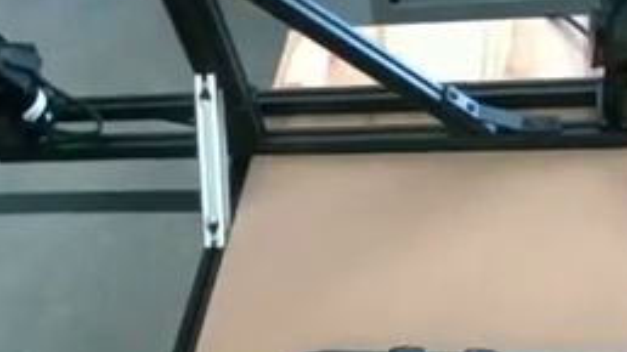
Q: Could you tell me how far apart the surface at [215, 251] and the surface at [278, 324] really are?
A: 11.1 centimetres
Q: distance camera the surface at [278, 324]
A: 67.3 centimetres
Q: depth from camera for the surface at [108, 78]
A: 265.5 centimetres
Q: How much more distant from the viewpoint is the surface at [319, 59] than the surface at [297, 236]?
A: 15.7 centimetres
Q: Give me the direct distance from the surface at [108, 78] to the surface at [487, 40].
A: 198.4 centimetres
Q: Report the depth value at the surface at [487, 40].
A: 86.5 centimetres
